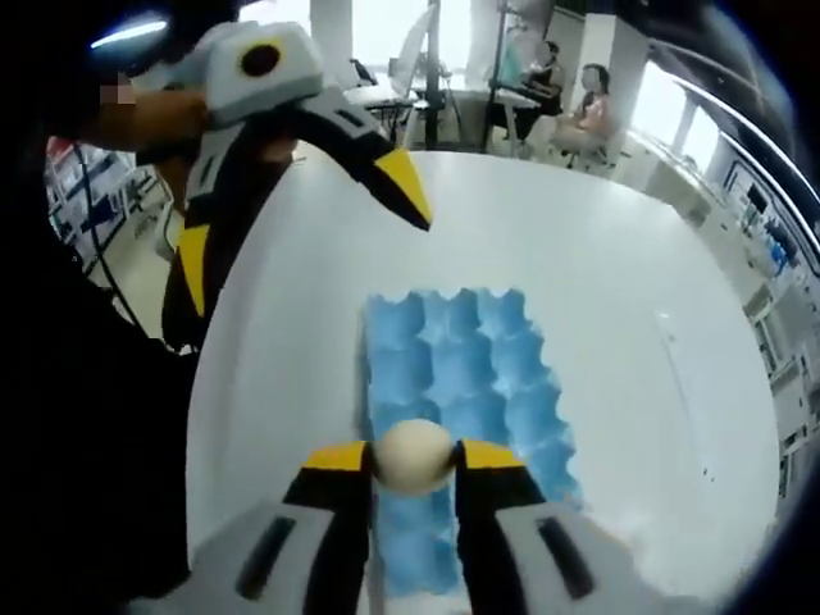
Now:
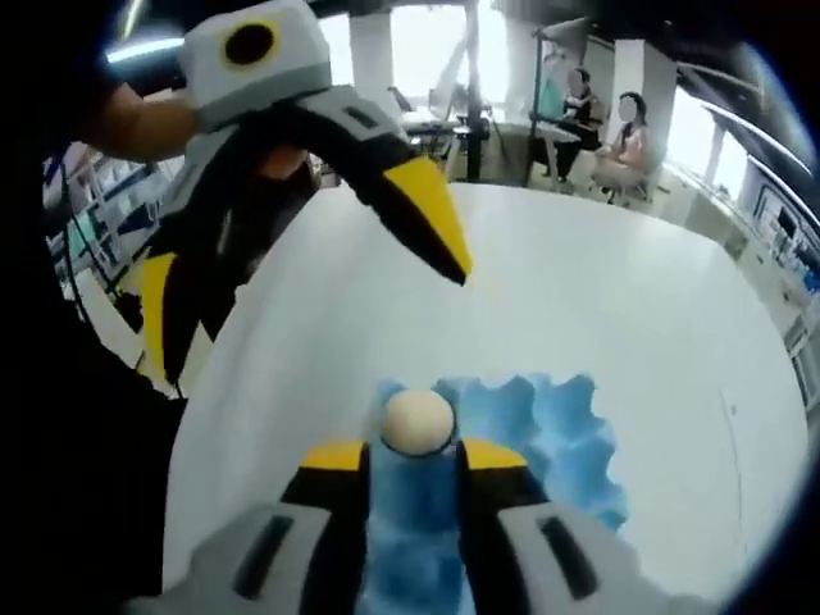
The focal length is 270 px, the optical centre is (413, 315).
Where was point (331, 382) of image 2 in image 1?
[327, 308]
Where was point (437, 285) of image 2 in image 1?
[406, 228]
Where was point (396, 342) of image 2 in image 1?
[374, 275]
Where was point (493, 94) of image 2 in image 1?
[454, 61]
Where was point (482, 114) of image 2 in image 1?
[440, 87]
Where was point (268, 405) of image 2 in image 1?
[278, 332]
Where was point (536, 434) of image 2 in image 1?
[480, 323]
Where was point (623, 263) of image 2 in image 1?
[561, 215]
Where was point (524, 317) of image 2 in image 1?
[472, 253]
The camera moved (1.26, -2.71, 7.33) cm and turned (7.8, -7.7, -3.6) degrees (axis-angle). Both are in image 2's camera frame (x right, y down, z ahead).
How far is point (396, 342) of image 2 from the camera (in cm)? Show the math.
Same point in image 1: (374, 275)
Lens distortion: small
With the camera's turn undone = (374, 275) rotated by (-7.8, 7.7, 3.6) degrees = (412, 311)
Shift in y = 311 - 342 = -31 px
Pixels from centre = 311 - 315 = -4 px
Depth = (focal length · move down - pixels from centre · move ahead) / shift = (270 · (-2.71) - (-4) · 7.33) / (-31) = (-731.7 - (-29.32)) / (-31) = -702.38 / (-31) = 22.7 cm
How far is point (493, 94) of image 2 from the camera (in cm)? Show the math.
Same point in image 1: (454, 61)
Lens distortion: too large to triangulate
Estimated depth ≈ 263.6 cm
